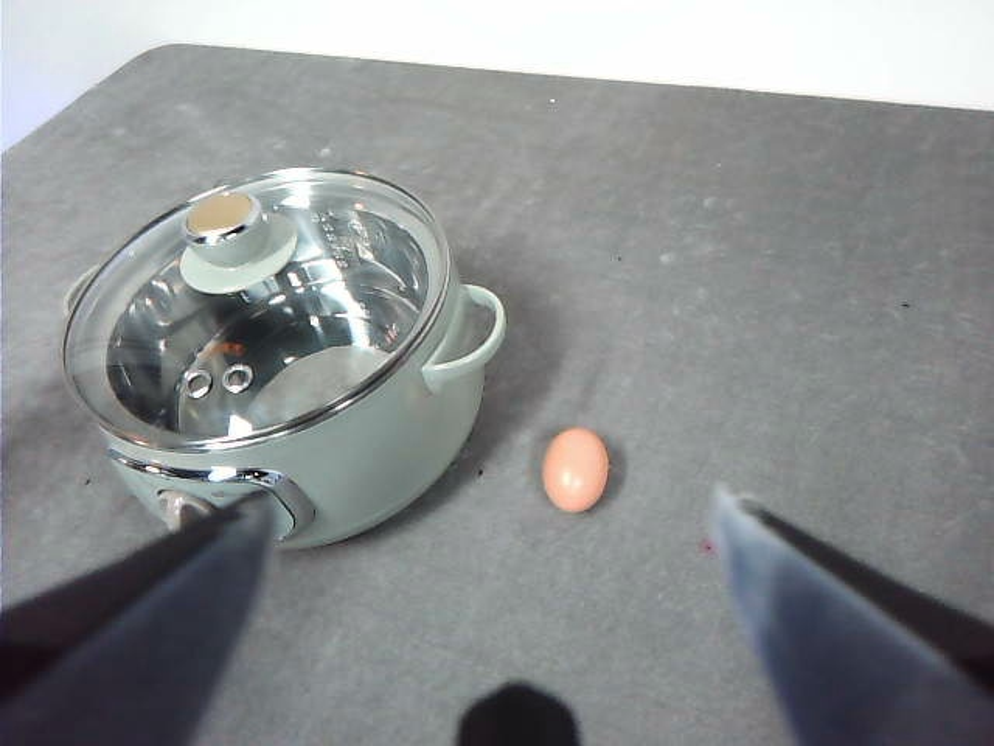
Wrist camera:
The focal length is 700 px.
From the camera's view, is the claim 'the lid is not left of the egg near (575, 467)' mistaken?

yes

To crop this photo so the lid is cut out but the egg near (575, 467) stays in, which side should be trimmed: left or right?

left

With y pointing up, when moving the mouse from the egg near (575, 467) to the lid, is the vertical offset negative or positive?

positive

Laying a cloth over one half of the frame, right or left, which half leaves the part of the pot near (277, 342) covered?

left

